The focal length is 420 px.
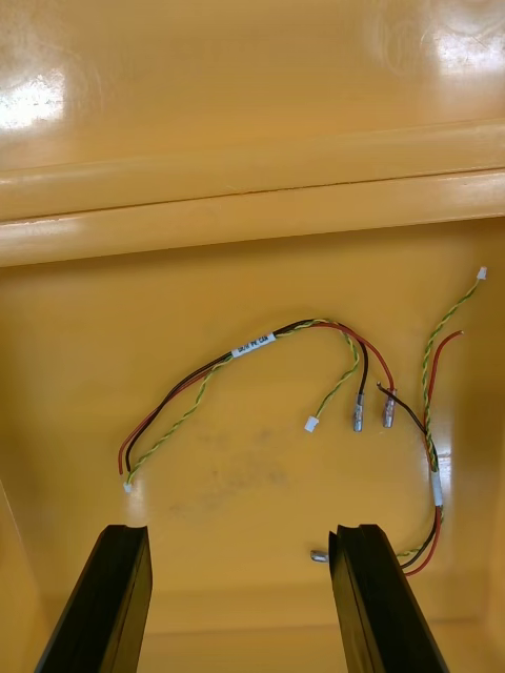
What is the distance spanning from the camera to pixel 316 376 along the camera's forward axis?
0.226m

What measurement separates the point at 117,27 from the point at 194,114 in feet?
0.152

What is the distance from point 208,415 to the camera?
23.4 cm

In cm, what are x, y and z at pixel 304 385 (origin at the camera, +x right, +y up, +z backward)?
(3.3, -2.7, -22.7)

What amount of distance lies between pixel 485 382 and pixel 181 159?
0.197 metres

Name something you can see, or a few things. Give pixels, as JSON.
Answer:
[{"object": "cable", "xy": [254, 344]}]

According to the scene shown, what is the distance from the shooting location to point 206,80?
182 mm

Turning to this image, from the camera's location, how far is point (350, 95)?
18.3 centimetres

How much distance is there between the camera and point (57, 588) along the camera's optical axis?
277 mm

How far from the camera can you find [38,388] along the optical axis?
23.0cm

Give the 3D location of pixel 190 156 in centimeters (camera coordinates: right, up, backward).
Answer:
(-1.7, 5.9, -13.5)

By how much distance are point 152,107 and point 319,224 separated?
104 mm

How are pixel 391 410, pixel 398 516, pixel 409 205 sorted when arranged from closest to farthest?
1. pixel 409 205
2. pixel 391 410
3. pixel 398 516

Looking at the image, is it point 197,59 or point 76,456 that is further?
point 76,456

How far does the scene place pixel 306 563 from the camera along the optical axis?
0.267m

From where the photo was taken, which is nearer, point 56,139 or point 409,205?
point 409,205

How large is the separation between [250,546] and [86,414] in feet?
0.434

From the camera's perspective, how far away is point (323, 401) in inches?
9.06
